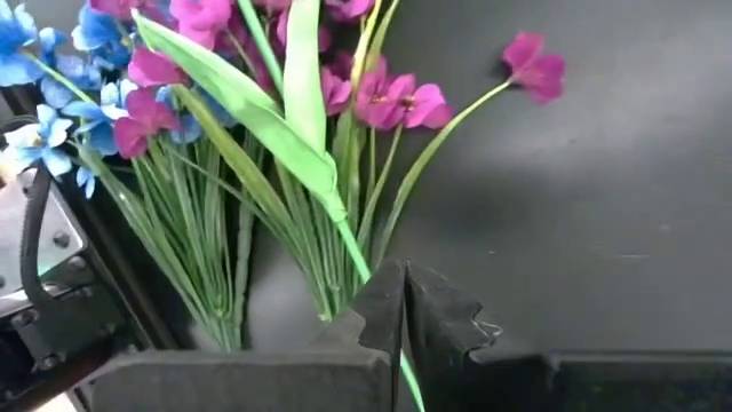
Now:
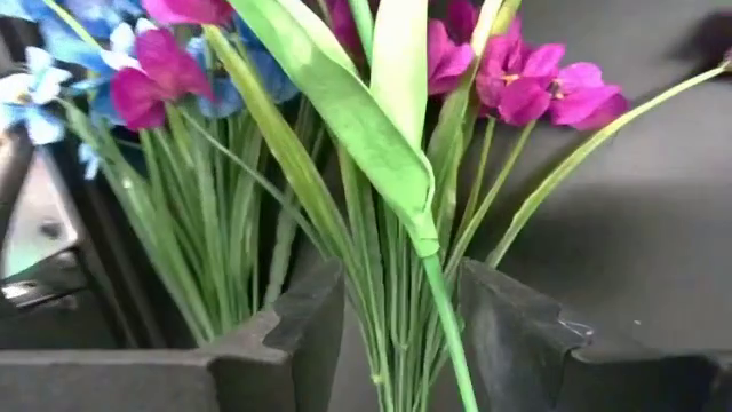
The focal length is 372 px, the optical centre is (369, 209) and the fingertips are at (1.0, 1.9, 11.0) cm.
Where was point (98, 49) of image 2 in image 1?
[96, 105]
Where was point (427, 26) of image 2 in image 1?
[319, 72]
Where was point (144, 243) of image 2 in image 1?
[142, 239]
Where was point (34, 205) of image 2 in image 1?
[48, 223]
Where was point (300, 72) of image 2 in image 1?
[238, 113]
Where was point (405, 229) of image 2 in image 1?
[322, 205]
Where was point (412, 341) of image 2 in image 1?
[342, 282]
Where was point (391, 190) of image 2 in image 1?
[308, 180]
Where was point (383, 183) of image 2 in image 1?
[302, 176]
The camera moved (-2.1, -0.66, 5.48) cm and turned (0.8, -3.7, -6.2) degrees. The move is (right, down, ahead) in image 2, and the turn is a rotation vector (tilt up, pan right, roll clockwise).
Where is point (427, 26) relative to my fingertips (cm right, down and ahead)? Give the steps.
In image 1: (319, 72)
Lens distortion: small
Corrected for the turn = (319, 72) rotated by (-0.8, 3.7, 6.2) degrees = (358, 75)
Shift in x = 358 - 427 = -69 px
Pixels from centre = 358 - 369 = -11 px
Depth = (focal length · move right - pixels from centre · move ahead) / shift = (372 · (-2.1) - (-11) · 5.48) / (-69) = (-781.2 - (-60.28)) / (-69) = -720.92 / (-69) = 10.4 cm
Right of the camera = (x - centre x) · depth / focal length = (427 - 369) · 10.4 / 372 = 1.6 cm
Down from the camera = (y - centre y) · depth / focal length = (26 - 209) · 10.4 / 372 = -5.1 cm
Offset = (right, down, depth) - fingertips = (1.6, -5.1, 10.4) - (1.0, 1.9, 11.0) = (0.6, -7.0, -0.6) cm
Would the fingertips close on that exact spot? no
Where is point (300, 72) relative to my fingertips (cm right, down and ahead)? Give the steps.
In image 1: (238, 113)
Lens distortion: small
Corrected for the turn = (238, 113) rotated by (-0.8, 3.7, 6.2) degrees = (275, 108)
Shift in y = 108 - 72 = 36 px
Pixels from centre = 108 - 209 = -101 px
Depth = (focal length · move down - pixels from centre · move ahead) / shift = (372 · (-0.66) - (-101) · 5.48) / 36 = (-245.52 - (-553.48)) / 36 = 307.96 / 36 = 8.6 cm
Right of the camera = (x - centre x) · depth / focal length = (300 - 369) · 8.6 / 372 = -1.6 cm
Down from the camera = (y - centre y) · depth / focal length = (72 - 209) · 8.6 / 372 = -3.2 cm
Offset = (right, down, depth) - fingertips = (-1.6, -3.2, 8.6) - (1.0, 1.9, 11.0) = (-2.6, -5.1, -2.4) cm
Would the fingertips close on that exact spot? no
